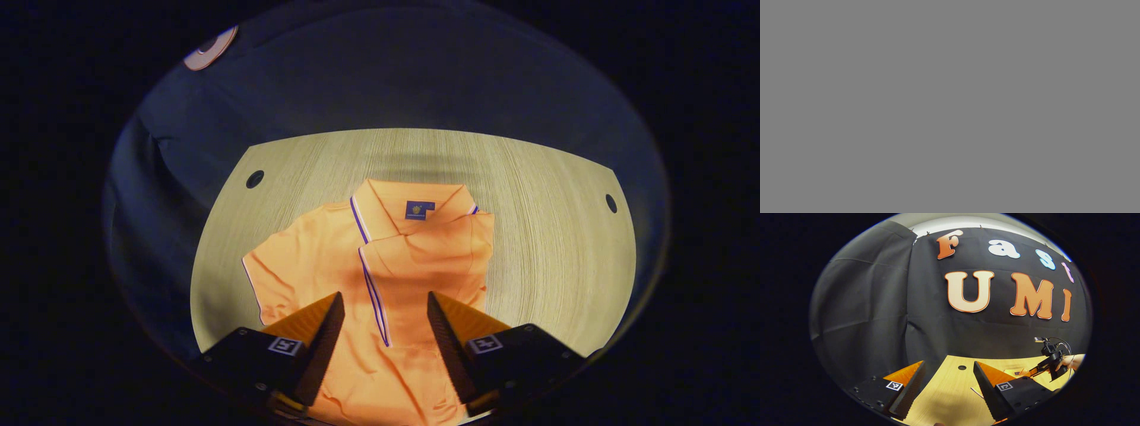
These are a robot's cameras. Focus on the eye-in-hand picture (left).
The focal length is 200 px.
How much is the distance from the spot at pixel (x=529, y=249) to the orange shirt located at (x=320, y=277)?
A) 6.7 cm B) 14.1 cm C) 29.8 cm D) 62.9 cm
C)
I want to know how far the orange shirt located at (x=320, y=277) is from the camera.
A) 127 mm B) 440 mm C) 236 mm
C)
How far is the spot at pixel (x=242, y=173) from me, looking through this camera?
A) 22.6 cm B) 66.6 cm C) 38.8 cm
C)
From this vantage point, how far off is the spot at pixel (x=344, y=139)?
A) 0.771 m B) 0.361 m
B)
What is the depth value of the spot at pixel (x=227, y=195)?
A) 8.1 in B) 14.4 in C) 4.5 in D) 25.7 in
B)
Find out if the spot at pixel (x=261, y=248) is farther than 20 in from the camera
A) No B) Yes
A)
